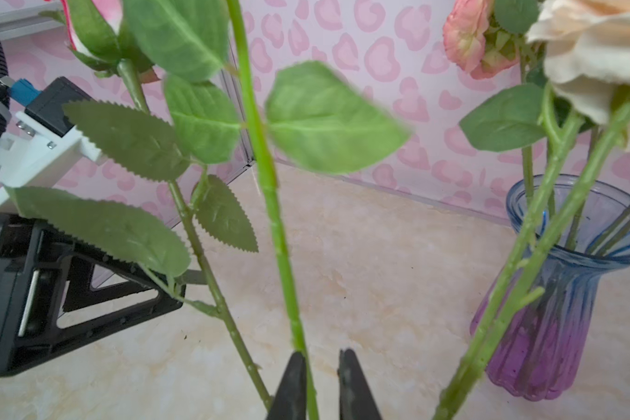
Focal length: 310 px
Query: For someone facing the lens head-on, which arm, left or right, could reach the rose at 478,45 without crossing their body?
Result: Left.
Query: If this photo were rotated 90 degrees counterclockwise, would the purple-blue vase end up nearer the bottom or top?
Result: Top.
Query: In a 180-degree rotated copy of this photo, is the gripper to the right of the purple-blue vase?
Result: Yes.
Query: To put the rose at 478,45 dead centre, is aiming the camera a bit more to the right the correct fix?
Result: Yes.
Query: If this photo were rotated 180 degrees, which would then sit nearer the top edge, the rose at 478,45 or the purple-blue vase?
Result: The purple-blue vase.
